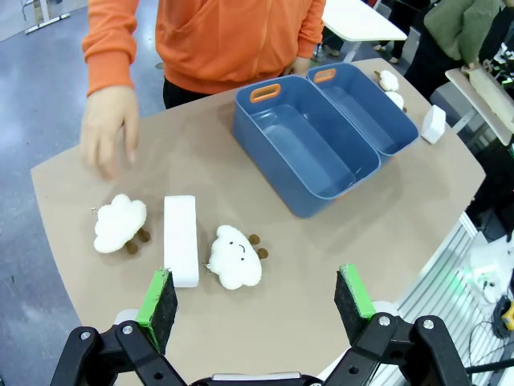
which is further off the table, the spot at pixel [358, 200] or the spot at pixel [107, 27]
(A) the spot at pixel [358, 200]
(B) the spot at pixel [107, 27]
B
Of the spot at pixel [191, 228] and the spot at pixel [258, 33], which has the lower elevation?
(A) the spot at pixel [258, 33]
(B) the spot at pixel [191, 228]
B
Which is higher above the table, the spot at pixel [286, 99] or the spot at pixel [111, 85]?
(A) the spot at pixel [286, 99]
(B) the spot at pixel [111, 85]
B
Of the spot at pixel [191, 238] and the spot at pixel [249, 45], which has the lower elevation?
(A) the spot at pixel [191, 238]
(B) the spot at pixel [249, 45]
A
